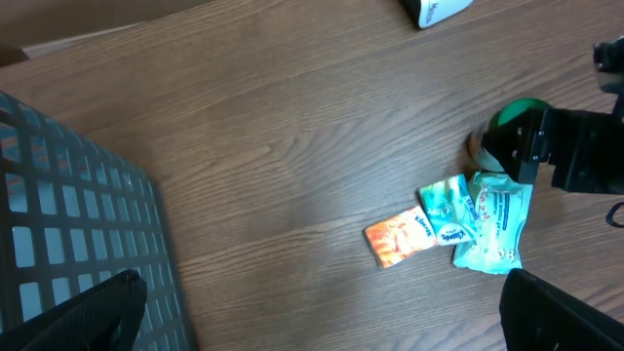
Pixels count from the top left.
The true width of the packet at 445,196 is 5.2 cm.
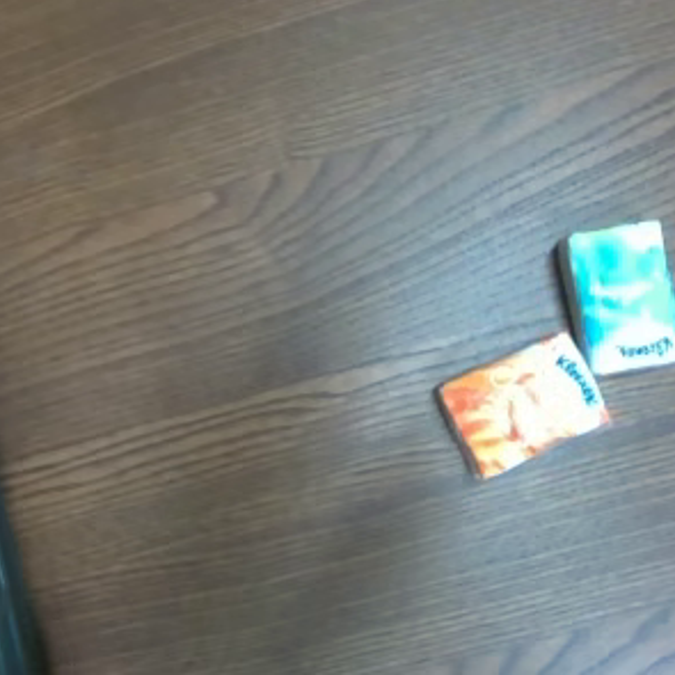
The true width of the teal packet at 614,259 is 5.0 cm.
